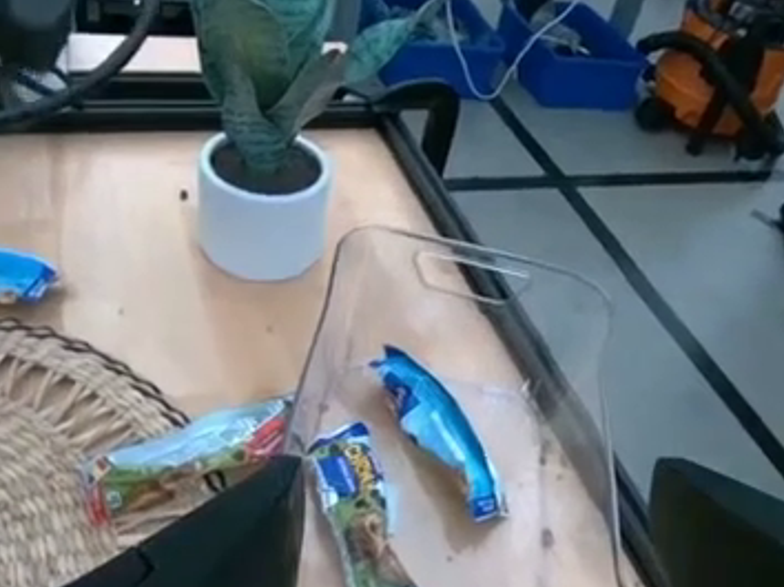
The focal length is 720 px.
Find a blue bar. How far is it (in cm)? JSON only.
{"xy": [441, 439], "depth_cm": 42.5}
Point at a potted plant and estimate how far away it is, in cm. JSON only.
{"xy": [262, 193], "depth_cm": 49.1}
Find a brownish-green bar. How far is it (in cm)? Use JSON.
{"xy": [189, 468], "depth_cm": 37.5}
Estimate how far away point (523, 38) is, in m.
2.69
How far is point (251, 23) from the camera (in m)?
0.40
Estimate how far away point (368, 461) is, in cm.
40.6
